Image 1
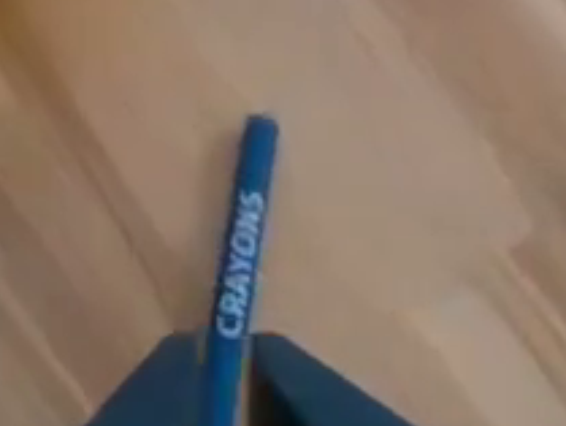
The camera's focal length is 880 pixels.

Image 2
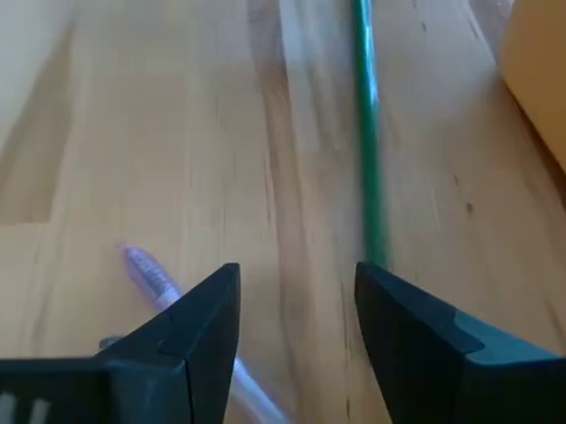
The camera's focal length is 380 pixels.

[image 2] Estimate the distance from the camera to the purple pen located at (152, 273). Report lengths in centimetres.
12.3
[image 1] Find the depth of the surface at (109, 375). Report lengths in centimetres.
17.1
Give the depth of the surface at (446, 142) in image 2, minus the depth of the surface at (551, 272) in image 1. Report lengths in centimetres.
-5.8
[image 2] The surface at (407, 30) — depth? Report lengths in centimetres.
17.1
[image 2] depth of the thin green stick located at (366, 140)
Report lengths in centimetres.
14.5
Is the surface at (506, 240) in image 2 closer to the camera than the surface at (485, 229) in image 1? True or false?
true
